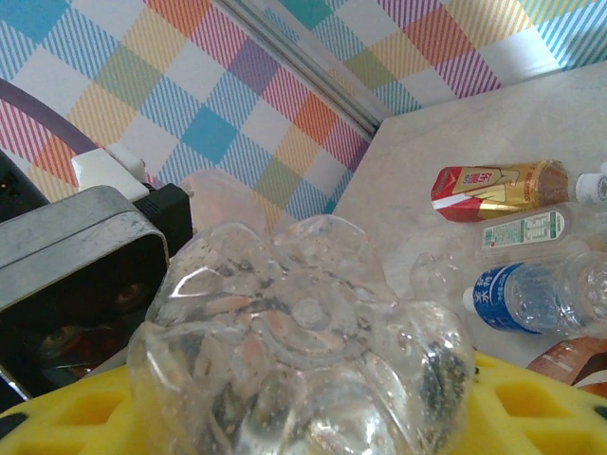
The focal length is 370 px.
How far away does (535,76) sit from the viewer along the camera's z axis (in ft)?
1.788

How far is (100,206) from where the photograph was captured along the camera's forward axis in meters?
0.095

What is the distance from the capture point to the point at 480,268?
0.449 m

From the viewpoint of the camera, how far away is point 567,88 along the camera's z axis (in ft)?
1.596

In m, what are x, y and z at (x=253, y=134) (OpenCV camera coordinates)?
(-0.096, -0.200, 0.787)

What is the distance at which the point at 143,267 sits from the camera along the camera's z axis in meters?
0.102

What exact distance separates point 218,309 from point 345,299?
0.027 m

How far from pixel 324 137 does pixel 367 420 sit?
33.10 inches

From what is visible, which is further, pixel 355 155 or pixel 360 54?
pixel 355 155

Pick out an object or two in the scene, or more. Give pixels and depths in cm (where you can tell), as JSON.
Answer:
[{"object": "red-and-gold bottle", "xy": [493, 188], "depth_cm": 41.5}, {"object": "green-labelled bottle", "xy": [526, 227], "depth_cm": 36.3}, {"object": "clear bottle", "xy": [303, 351]}, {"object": "blue-labelled bottle", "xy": [541, 294], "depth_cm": 29.6}]

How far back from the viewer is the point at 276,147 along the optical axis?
81.2cm

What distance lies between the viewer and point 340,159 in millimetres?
888

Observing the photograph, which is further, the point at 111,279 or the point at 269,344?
the point at 111,279

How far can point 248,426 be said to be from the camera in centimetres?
6.2

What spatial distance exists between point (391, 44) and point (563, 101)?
0.291m

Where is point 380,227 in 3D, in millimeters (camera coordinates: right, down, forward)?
(142, -2, 646)

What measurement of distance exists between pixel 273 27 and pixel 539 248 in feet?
2.140
